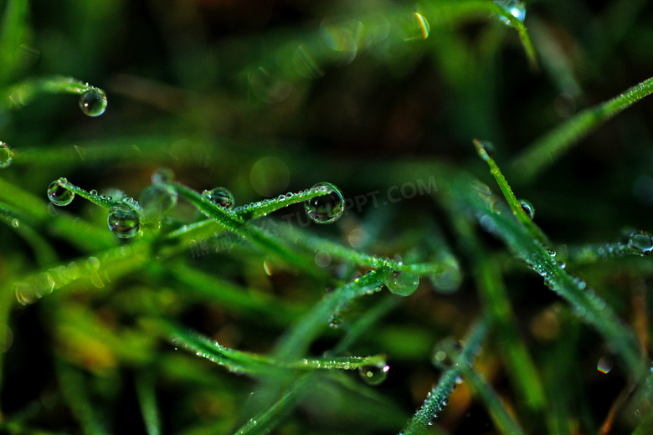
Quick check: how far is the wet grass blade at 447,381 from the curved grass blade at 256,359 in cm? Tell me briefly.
Roughly 1.2 cm.

